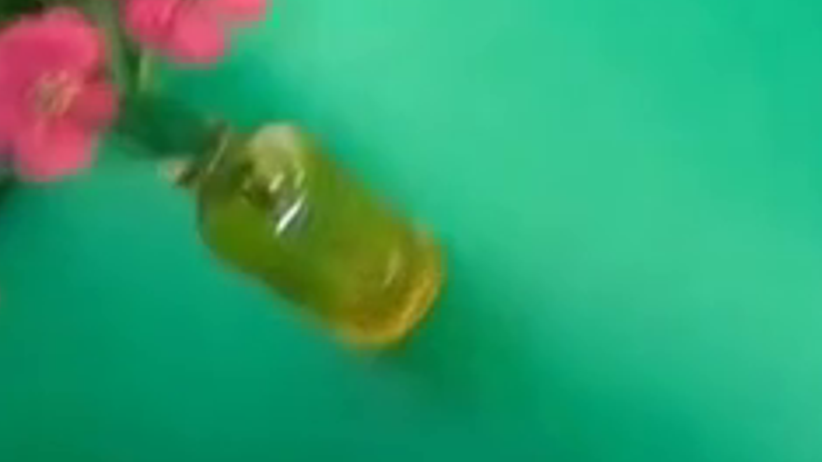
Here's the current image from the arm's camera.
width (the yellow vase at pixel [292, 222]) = 2.2 inches
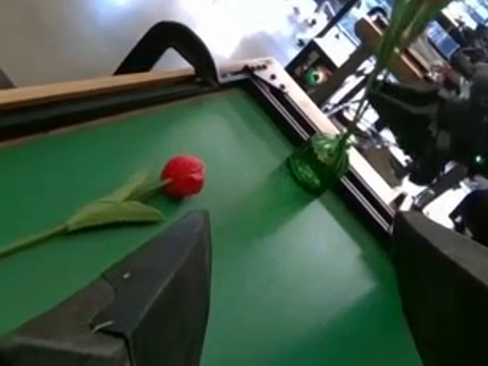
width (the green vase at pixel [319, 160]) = 2.9 inches
